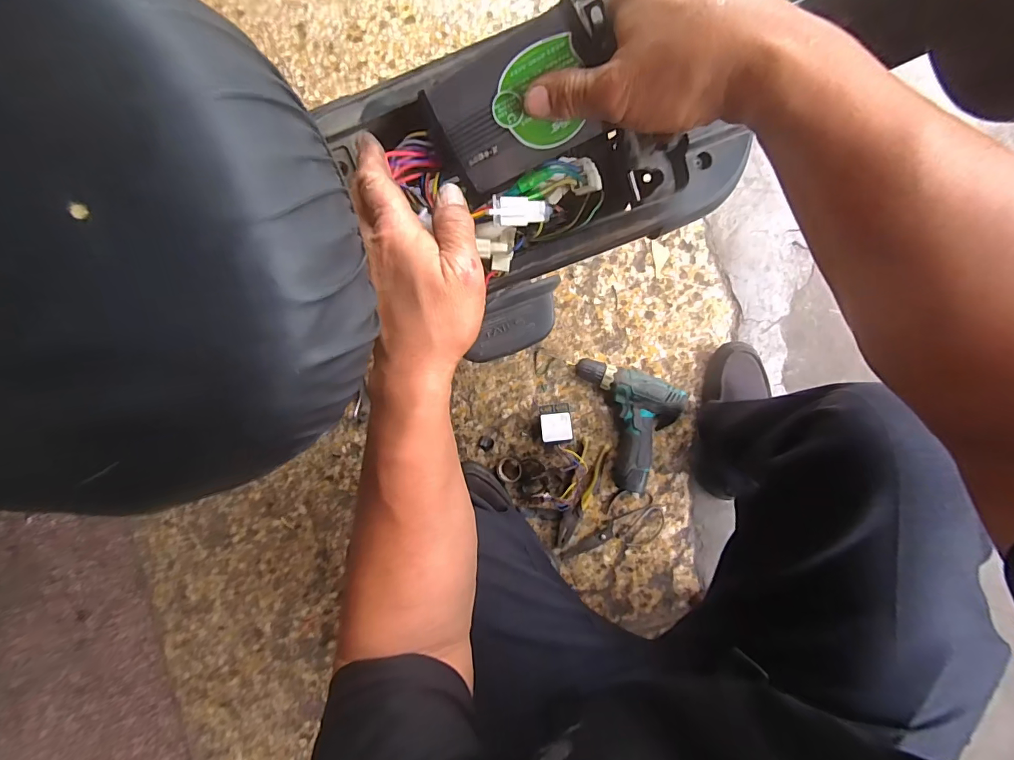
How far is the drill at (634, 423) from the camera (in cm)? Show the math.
Endpoints: (575, 363), (681, 416)
Real span ≈ 20.3 cm
Span in the image = √((681 − 575)² + (416 − 363)²) = 119 px
Focal length ≈ 440 px
Distance = focal length × real span / span in the image = 440 × 20.3 / 119 = 75.1 cm
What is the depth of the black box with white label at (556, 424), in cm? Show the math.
Endpoints: (556, 404), (556, 445)
Real span ≈ 7.1 cm
Span in the image = 445 − 404 = 41 px
Distance = focal length × real span / span in the image = 440 × 7.1 / 41 = 76.2 cm
